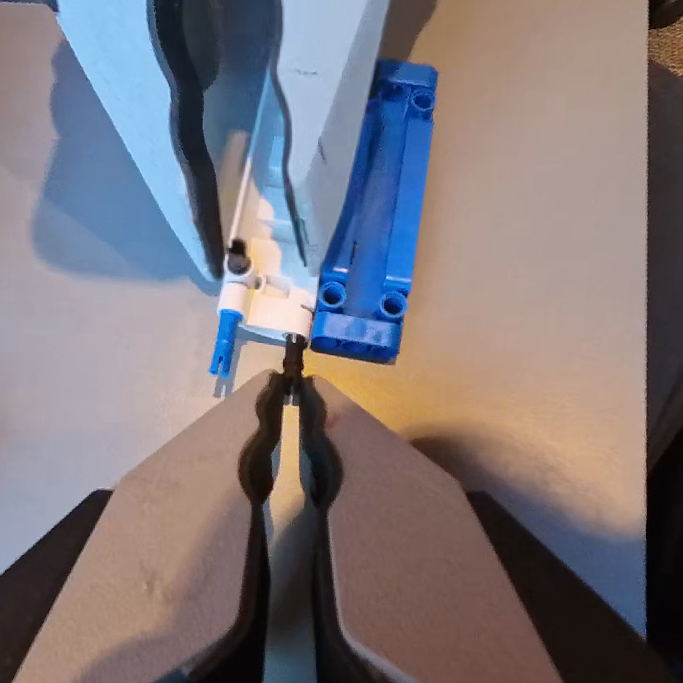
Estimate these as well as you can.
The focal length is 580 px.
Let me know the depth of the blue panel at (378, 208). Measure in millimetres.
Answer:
170 mm, roughly.
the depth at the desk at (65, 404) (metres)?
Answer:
Roughly 0.146 m.
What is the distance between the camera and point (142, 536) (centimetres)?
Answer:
The depth is 8.1 cm.
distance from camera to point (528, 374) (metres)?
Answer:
Around 0.163 m.
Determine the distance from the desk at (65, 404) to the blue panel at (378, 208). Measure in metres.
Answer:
Roughly 0.099 m in a straight line.
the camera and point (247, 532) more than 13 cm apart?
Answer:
Nope.
